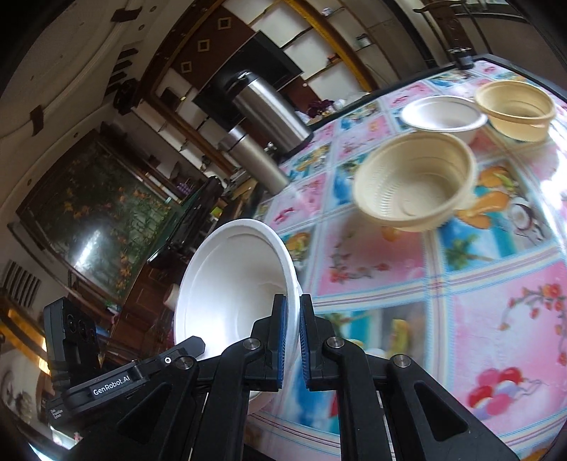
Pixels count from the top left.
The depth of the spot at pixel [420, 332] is 5.7in.
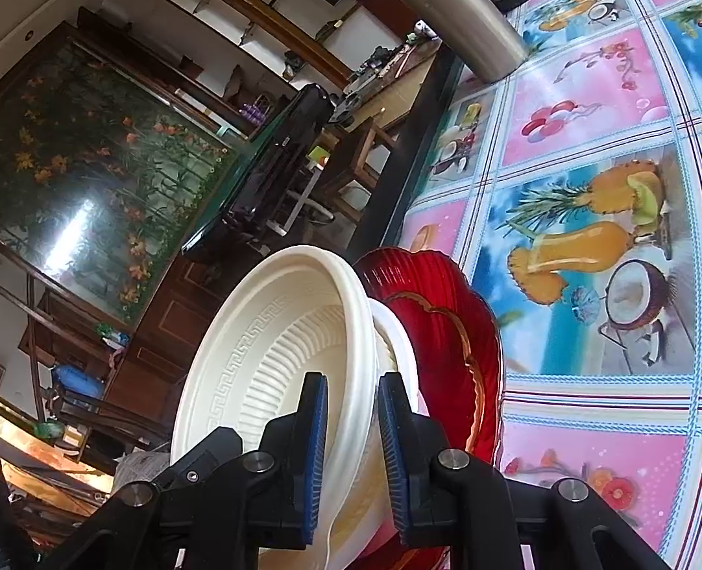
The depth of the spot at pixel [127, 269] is 102.9in.
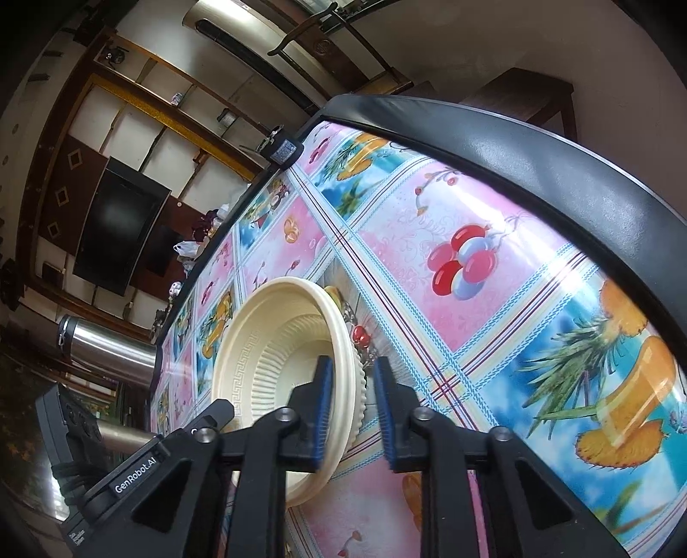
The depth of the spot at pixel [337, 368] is 4.2in.
